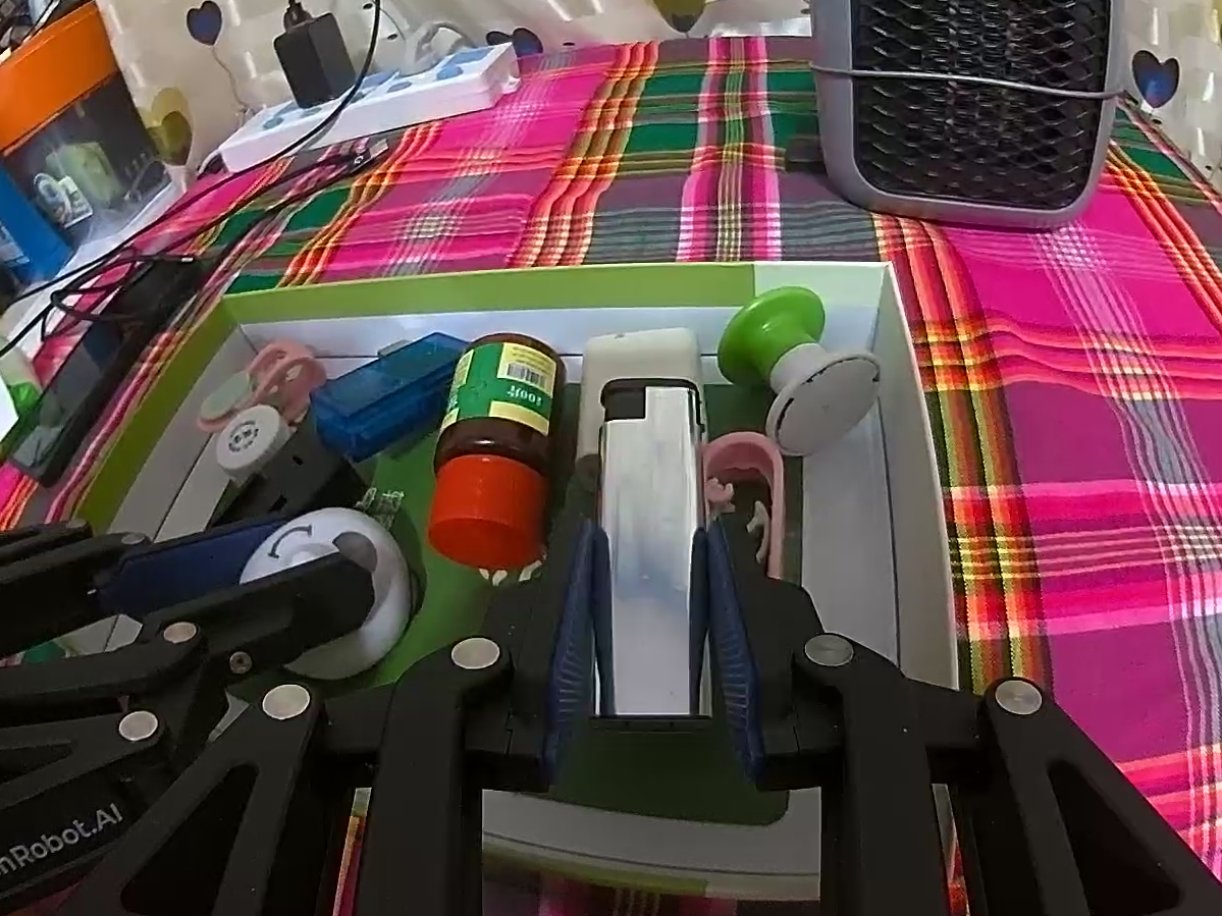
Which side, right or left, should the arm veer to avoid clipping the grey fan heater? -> Left
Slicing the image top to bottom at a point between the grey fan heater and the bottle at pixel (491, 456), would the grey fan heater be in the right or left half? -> Right
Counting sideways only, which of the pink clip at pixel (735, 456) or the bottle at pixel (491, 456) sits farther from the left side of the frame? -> The pink clip
